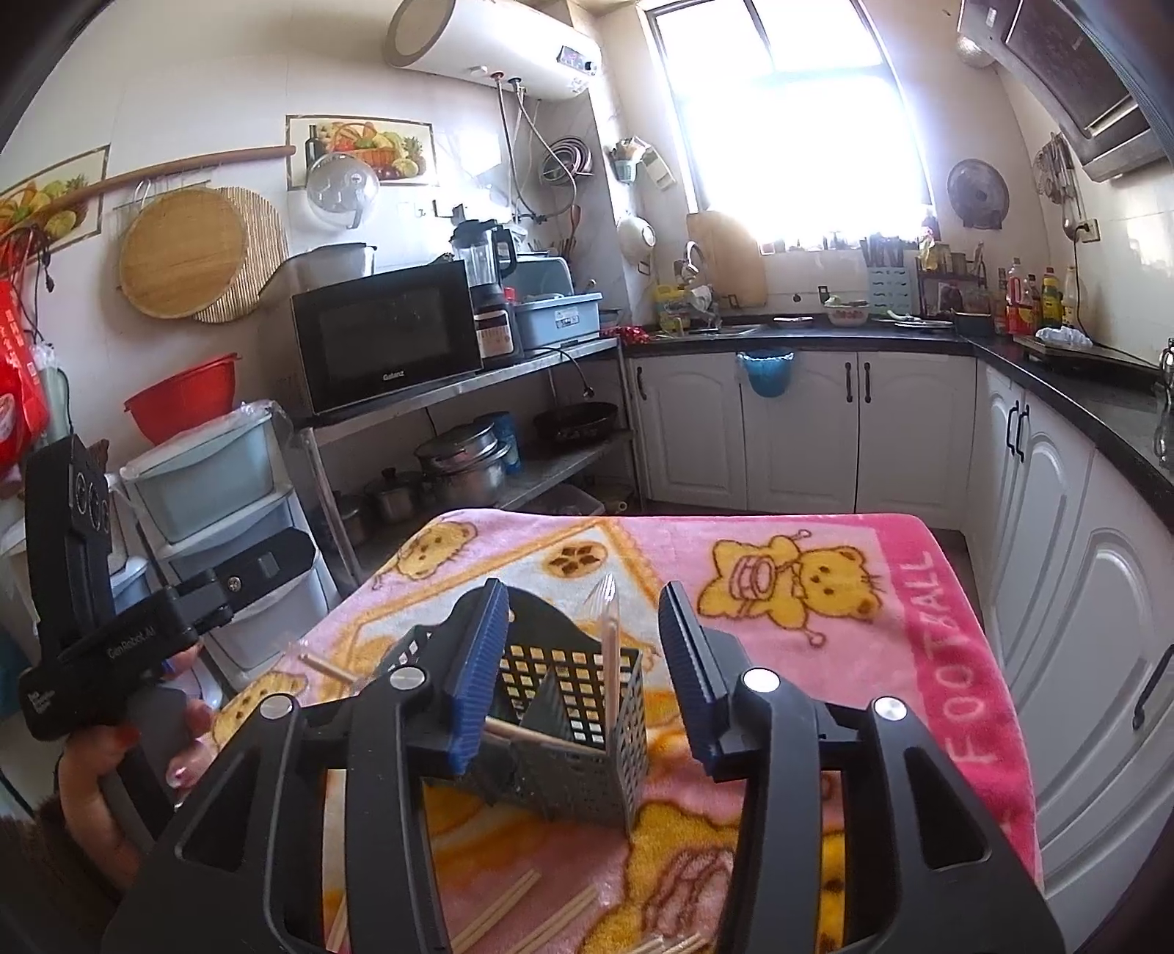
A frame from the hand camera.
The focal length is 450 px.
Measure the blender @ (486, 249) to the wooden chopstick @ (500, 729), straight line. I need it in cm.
124.0
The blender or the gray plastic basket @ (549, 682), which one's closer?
gray plastic basket
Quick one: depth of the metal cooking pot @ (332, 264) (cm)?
76.1
